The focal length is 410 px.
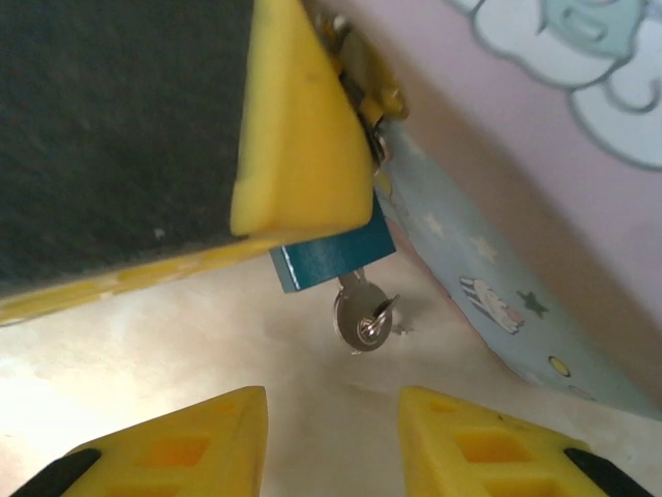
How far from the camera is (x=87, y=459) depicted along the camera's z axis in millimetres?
62

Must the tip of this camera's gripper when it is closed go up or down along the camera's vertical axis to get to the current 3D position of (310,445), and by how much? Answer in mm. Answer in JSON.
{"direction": "down", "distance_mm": 19}

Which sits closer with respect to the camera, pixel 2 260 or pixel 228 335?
pixel 2 260

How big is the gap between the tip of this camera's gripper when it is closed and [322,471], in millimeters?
32

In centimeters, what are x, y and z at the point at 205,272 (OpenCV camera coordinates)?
(-3.7, 0.6, 12.1)

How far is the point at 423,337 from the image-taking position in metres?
0.120

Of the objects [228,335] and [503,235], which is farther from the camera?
[228,335]

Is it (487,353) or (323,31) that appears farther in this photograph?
(487,353)

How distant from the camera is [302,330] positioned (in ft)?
0.391

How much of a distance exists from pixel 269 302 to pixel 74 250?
0.088 metres

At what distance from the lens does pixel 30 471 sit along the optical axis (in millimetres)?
110

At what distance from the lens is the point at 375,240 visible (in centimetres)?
7.9

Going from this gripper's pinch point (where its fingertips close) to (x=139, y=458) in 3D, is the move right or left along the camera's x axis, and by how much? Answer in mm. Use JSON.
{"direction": "left", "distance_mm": 31}

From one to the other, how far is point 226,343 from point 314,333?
26mm

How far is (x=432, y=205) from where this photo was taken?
0.080m

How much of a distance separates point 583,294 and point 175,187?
0.053m

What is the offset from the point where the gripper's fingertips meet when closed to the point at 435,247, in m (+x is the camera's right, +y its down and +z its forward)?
(0.025, -0.036, 0.005)

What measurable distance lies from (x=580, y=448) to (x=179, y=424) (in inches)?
2.65

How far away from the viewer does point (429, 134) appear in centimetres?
6.1

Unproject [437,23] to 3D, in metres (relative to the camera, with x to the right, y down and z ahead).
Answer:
(0.014, -0.030, 0.053)

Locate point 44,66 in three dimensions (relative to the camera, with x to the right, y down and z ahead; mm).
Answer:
(-25, -16, 35)

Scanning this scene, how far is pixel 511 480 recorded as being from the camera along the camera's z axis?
0.058m

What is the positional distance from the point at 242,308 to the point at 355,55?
3.15 inches

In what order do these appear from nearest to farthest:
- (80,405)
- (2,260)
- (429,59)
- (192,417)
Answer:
(2,260) → (429,59) → (192,417) → (80,405)

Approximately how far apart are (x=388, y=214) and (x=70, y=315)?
9.7cm

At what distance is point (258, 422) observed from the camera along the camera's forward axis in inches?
3.33

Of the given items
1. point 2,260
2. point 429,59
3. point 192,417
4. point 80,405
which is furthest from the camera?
point 80,405
